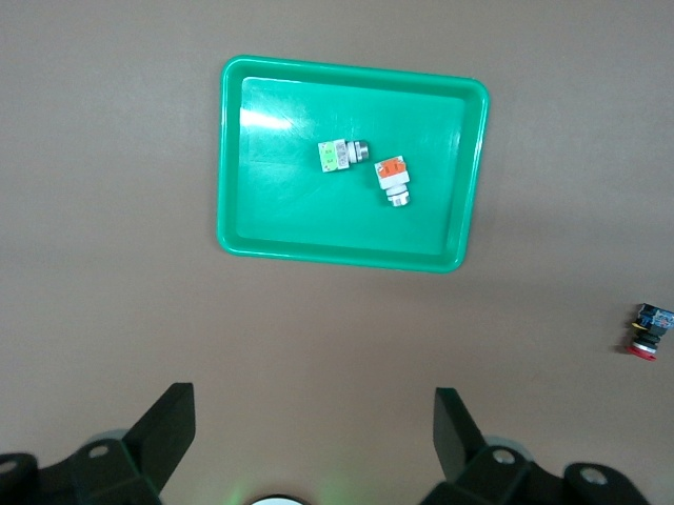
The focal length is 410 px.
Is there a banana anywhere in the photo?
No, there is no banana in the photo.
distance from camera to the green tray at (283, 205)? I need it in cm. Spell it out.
fifty-six centimetres
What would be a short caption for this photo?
Robot gripper facing a green tray
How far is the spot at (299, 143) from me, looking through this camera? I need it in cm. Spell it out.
fifty-four centimetres
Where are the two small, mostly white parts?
They are lying in the green tray.
